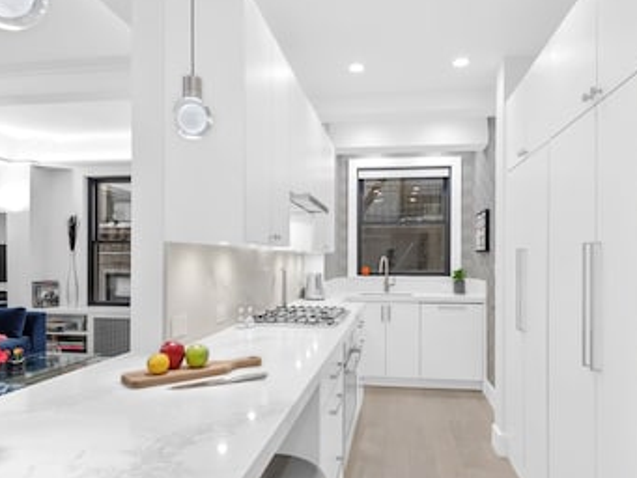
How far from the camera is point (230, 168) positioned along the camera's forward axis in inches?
91.7

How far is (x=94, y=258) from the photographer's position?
24.5ft

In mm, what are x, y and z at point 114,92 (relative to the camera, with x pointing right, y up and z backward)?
(-1684, 1204, -4546)

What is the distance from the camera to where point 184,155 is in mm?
2388

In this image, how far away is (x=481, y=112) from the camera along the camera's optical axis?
5256 millimetres

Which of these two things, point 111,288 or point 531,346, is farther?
point 111,288

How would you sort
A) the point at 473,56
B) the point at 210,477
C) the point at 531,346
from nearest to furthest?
the point at 210,477 < the point at 531,346 < the point at 473,56

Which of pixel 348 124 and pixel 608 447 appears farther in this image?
pixel 348 124

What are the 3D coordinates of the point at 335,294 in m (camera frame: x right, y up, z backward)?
(0.19, -0.63, -6.06)

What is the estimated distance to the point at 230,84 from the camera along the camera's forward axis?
235 cm

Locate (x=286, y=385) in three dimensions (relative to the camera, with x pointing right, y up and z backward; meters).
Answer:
(-0.10, -0.46, -1.68)

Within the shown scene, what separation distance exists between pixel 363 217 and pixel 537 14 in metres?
3.20

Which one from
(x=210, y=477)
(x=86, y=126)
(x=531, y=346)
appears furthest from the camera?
(x=86, y=126)

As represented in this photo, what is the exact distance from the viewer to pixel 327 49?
13.2 ft

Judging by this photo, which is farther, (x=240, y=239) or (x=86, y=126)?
(x=86, y=126)

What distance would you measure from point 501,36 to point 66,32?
9.80ft

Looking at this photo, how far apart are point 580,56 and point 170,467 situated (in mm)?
2096

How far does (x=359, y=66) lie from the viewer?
438cm

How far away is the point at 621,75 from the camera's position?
1.76m

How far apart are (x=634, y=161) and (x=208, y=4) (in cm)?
178

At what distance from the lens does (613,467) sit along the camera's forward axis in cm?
174

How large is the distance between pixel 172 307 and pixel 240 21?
1272 mm

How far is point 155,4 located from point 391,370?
408 cm
